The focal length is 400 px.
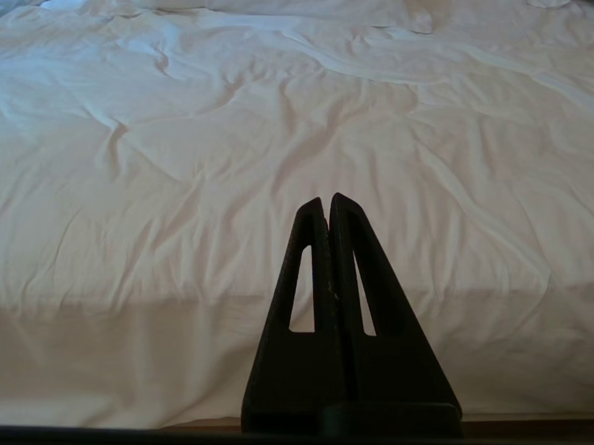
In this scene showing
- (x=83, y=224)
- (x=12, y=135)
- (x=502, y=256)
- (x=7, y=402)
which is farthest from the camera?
(x=12, y=135)

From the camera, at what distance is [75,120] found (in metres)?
0.589

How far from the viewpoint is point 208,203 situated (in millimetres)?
447

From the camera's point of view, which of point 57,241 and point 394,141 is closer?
point 57,241

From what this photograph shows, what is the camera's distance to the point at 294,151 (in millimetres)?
514

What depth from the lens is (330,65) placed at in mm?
731

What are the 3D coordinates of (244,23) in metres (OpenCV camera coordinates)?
(-0.120, -0.453, 0.899)

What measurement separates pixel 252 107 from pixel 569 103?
478mm

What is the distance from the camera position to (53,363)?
45.2 centimetres

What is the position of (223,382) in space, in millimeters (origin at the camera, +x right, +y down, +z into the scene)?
(-83, 182, 446)

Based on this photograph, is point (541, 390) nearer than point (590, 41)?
Yes

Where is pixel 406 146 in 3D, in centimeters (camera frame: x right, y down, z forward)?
(14.2, -10.0, 51.9)

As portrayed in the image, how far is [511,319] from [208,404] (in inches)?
13.85

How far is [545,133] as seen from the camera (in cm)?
53.7

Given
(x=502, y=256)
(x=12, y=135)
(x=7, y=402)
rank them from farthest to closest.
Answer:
(x=12, y=135), (x=7, y=402), (x=502, y=256)

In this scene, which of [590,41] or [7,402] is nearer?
[7,402]

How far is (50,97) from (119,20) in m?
0.395

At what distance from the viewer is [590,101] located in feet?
1.959

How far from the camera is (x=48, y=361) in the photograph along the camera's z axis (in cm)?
45.1

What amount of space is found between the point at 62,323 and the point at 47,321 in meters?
0.015

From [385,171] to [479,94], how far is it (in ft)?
0.895

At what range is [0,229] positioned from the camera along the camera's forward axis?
42.8 centimetres

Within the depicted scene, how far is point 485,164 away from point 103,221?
453mm
